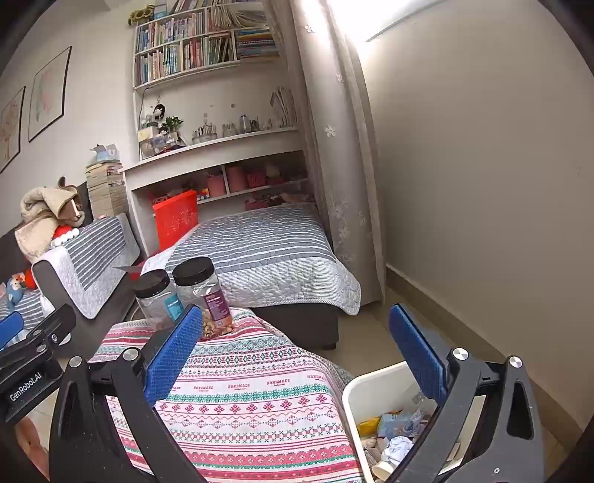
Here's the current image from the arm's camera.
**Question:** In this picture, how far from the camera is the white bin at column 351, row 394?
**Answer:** Approx. 0.306 meters.

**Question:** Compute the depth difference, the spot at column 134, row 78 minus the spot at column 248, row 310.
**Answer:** Approx. 0.274 meters.

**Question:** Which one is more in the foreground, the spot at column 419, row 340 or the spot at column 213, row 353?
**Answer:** The spot at column 419, row 340.

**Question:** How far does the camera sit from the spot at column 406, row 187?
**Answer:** Approx. 0.727 meters.

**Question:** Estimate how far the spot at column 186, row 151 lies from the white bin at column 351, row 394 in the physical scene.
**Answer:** Approx. 1.040 meters.

